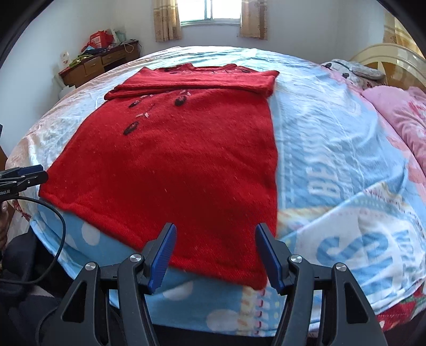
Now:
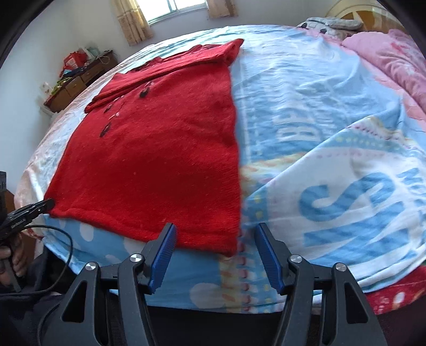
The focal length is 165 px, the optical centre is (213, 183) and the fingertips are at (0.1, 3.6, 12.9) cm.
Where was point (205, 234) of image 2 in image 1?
[238, 268]
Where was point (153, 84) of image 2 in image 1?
[190, 95]
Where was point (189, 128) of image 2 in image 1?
[231, 159]
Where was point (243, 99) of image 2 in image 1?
[282, 142]
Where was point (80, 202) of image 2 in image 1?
[89, 201]
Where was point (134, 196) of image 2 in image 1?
[162, 215]
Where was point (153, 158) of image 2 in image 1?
[190, 181]
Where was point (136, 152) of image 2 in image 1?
[171, 168]
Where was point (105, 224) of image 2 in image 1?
[119, 234]
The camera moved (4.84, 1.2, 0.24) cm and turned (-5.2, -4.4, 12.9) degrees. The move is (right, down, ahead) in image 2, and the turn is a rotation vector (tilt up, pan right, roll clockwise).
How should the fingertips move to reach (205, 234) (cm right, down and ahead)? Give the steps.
In image 1: (238, 268)
Lens distortion: too large to triangulate
Depth by eye ≈ 11.6 cm
Right of the camera = (x − centre x) × depth ÷ focal length = (205 − 213) × 11.6 ÷ 165 = -0.6 cm
Down from the camera = (y − centre y) × depth ÷ focal length = (234 − 183) × 11.6 ÷ 165 = 3.6 cm
From the fingertips = (right, down, depth) − fingertips = (-0.6, 3.6, 11.6) − (0.1, 3.6, 12.9) = (-0.7, 0.0, -1.3) cm
Is that point where the fingertips would close? yes
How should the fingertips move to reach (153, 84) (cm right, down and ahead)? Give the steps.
In image 1: (190, 95)
Lens distortion: too large to triangulate
Depth by eye ≈ 22.9 cm
Right of the camera ≈ -10.2 cm
Down from the camera ≈ -16.8 cm
From the fingertips = (right, down, depth) − fingertips = (-10.2, -16.8, 22.9) − (0.1, 3.6, 12.9) = (-10.3, -20.4, 10.0) cm
Is that point where the fingertips would close? no
